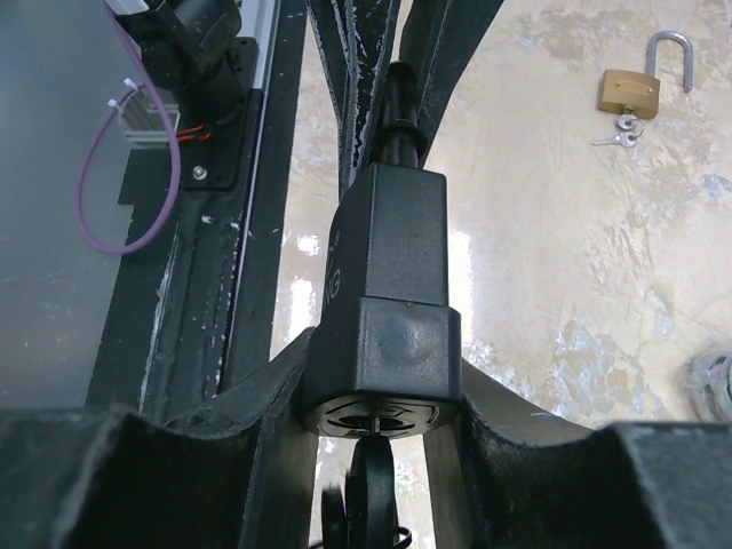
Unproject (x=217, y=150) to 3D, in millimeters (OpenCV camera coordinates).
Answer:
(-161, -134, 458)

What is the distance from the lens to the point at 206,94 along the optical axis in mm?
428

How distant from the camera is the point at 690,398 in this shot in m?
0.361

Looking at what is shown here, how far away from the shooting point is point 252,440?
6.2 cm

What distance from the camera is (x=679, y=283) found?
0.400 meters

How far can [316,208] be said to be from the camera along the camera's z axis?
0.441m

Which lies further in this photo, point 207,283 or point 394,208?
point 207,283

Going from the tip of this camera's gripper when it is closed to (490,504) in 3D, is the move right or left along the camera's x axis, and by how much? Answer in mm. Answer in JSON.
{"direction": "right", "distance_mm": 16}

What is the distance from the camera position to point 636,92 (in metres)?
0.457

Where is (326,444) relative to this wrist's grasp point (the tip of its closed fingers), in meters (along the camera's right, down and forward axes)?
(-0.038, 0.114, 0.215)

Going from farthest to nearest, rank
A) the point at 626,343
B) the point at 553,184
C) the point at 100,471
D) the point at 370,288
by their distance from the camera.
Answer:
the point at 553,184 > the point at 626,343 > the point at 370,288 > the point at 100,471

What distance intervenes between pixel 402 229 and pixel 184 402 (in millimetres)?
353

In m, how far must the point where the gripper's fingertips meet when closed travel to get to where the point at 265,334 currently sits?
0.269

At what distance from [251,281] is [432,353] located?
14.35 inches

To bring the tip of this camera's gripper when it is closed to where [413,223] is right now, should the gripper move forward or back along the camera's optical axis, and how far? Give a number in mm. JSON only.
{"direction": "back", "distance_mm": 63}

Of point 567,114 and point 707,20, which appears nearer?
point 567,114

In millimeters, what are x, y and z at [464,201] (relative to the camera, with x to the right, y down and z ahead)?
(87, -77, 438)

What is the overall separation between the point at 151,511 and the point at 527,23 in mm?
608

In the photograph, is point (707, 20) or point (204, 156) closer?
point (204, 156)

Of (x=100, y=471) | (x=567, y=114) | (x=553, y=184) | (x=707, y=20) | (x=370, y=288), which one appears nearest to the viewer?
(x=100, y=471)

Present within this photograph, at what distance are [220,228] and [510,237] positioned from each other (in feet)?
0.910

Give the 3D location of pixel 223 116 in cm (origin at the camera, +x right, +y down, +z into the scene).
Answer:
(-15.6, -17.0, 46.1)

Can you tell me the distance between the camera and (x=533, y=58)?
0.498 meters

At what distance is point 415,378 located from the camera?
73mm

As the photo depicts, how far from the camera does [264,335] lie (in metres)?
0.399

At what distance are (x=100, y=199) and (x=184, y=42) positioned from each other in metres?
0.189

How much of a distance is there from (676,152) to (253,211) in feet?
1.409
